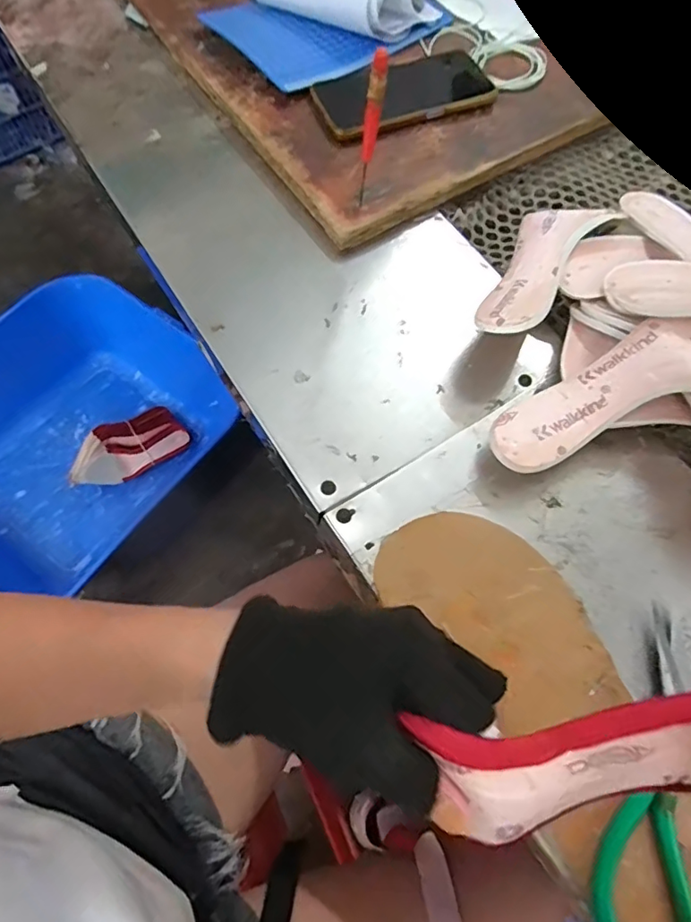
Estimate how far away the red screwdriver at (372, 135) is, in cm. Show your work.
Edge pixels: (383, 47), (360, 206)
Physical size parallel to the image plane ≈ 11.8 cm
Size in pixels = √((383 - 360)² + (206 - 47)²) = 161 px
Focal length ≈ 530 px
Distance = focal length × physical size / size in pixels = 530 × 11.8 / 161 = 38.8 cm
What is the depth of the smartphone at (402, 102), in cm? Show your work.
Edge pixels: (319, 115), (484, 72)
Physical size parallel to the image plane ≈ 16.0 cm
Size in pixels = √((484 - 319)² + (115 - 72)²) = 171 px
Distance = focal length × physical size / size in pixels = 530 × 16.0 / 171 = 49.6 cm
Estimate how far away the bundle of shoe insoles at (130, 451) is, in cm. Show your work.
Edge pixels: (69, 480), (185, 427)
Physical size parallel to the image plane ≈ 26.2 cm
Size in pixels = √((185 - 69)² + (480 - 427)²) = 128 px
Distance = focal length × physical size / size in pixels = 530 × 26.2 / 128 = 108.5 cm
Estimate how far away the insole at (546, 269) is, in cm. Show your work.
Edge pixels: (581, 209), (483, 332)
Physical size parallel to the image plane ≈ 11.5 cm
Size in pixels = √((581 - 483)² + (332 - 209)²) = 157 px
Distance = focal length × physical size / size in pixels = 530 × 11.5 / 157 = 38.8 cm
